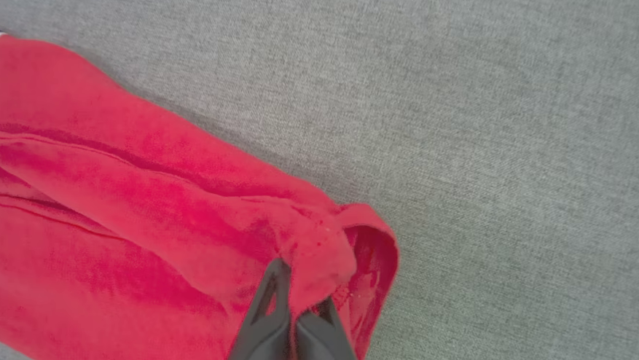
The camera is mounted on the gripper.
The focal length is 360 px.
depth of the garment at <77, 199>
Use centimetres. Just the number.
14.7
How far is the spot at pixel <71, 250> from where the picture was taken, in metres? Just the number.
0.150
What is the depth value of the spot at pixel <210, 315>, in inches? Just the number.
5.7
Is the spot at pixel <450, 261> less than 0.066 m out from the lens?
no
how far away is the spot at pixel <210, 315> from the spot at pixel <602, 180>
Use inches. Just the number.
6.7
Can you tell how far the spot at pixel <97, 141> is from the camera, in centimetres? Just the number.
15.2
